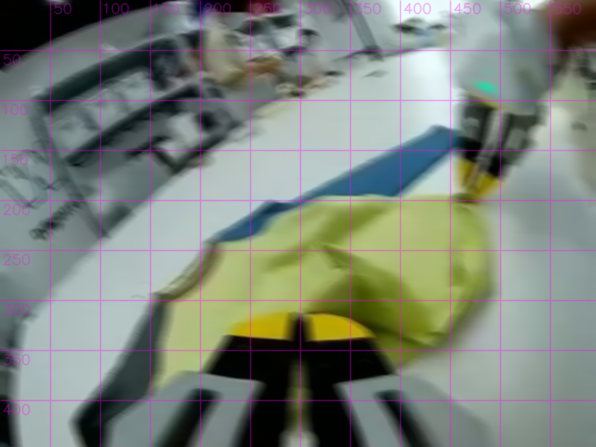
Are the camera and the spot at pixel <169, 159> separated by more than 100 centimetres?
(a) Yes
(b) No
(a) Yes

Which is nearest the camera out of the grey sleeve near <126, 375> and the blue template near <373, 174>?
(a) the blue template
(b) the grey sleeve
(b) the grey sleeve

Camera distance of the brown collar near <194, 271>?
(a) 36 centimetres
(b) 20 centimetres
(a) 36 centimetres

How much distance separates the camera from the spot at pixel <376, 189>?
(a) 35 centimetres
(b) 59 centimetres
(a) 35 centimetres

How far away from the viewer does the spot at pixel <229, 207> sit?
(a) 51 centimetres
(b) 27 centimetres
(a) 51 centimetres

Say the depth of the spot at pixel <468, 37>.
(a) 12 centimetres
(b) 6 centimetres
(a) 12 centimetres

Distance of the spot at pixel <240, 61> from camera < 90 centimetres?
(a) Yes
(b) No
(b) No

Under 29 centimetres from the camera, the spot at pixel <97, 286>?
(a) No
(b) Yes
(a) No

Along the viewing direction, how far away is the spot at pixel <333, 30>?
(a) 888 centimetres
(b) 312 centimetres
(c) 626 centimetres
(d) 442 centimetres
(d) 442 centimetres

